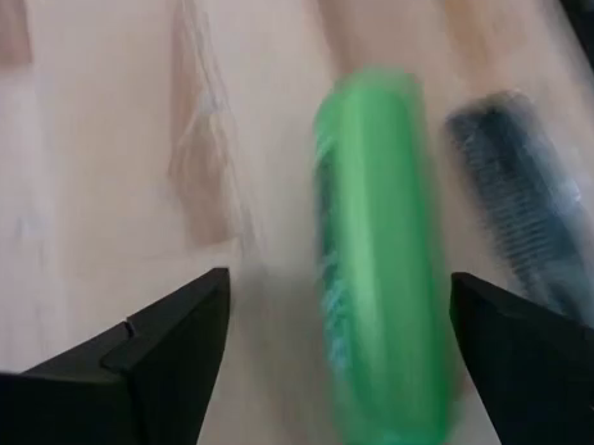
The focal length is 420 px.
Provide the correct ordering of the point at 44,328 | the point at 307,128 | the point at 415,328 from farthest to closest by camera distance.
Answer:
the point at 307,128 → the point at 44,328 → the point at 415,328

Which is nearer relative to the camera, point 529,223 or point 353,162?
point 353,162

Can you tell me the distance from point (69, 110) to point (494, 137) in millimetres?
121

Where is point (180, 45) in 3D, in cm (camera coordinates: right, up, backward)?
(-3.3, 5.1, -12.0)

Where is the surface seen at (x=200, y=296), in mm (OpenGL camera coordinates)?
(-20, -16, -87)

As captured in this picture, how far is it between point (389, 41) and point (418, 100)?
0.022 meters

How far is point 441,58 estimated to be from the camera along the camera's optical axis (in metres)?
0.133

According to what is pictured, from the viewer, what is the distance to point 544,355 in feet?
0.226

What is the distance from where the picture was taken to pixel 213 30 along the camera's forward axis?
4.82 inches

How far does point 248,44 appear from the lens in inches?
4.85

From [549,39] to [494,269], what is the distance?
0.287 ft

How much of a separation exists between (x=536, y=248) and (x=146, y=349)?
0.357 ft

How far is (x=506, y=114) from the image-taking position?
129mm

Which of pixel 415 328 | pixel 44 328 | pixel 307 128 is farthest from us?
pixel 307 128

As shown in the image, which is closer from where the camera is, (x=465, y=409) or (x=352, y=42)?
(x=465, y=409)

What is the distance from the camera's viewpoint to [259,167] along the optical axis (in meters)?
0.115

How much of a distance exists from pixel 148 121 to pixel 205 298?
2.15 inches

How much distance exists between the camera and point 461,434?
106 mm

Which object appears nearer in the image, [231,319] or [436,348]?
[436,348]

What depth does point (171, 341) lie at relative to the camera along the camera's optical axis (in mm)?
70

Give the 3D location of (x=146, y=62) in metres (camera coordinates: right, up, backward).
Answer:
(-0.042, 0.045, -0.117)

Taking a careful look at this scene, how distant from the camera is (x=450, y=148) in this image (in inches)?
4.95

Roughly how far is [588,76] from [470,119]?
0.173ft
